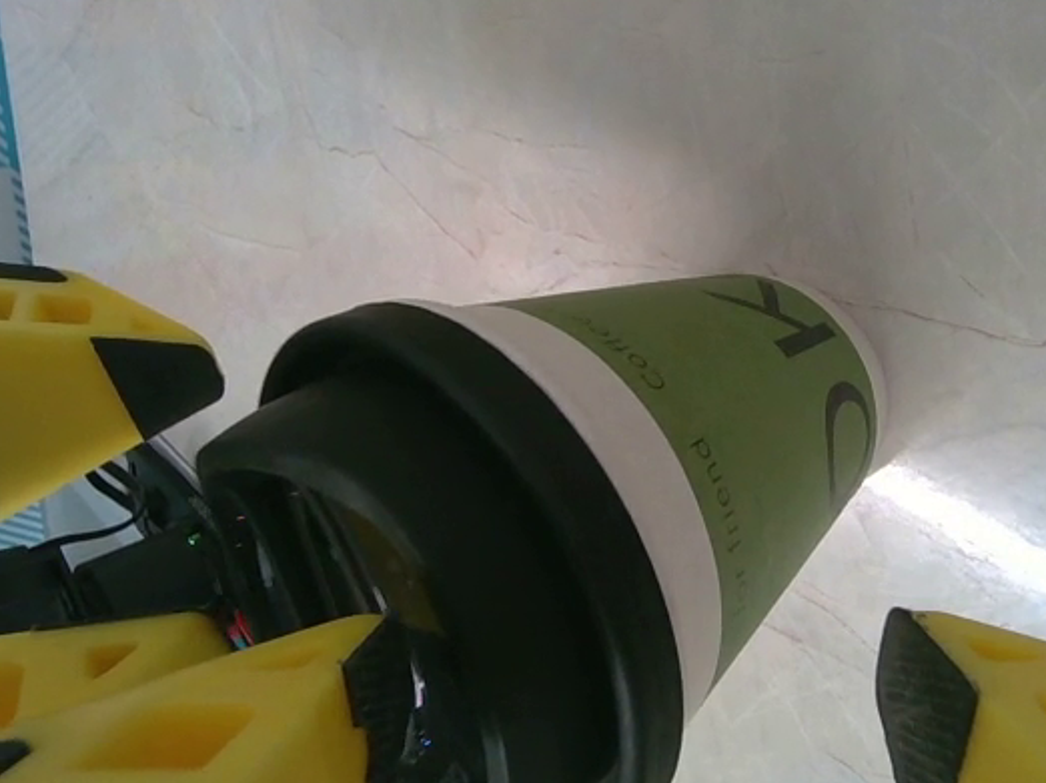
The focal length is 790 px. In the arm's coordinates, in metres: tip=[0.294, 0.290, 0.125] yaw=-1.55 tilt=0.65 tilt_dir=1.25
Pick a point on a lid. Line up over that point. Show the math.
Lid: pixel (457, 575)
Where the gripper would land: (657, 640)
Gap right in the image ≈ -0.016 m
Gap up in the image ≈ 0.011 m
Image right, in the arm's axes = (cos(yaw), sin(yaw)) = (cos(-1.55), sin(-1.55)) = (0.021, -1.000)
Image up, in the arm's axes = (-sin(yaw), cos(yaw)) = (1.000, 0.021)
Move = gap right × image right + gap up × image up = -0.016 × (0.021, -1.000) + 0.011 × (1.000, 0.021) = (0.011, 0.016) m
New position = tip + move = (0.294, 0.290) + (0.011, 0.016) = (0.305, 0.306) m
Length of the move = √(0.011² + 0.016²) = 0.019 m
Lined up before the move (within 0.02 m)? 0.019 < 0.02, so yes
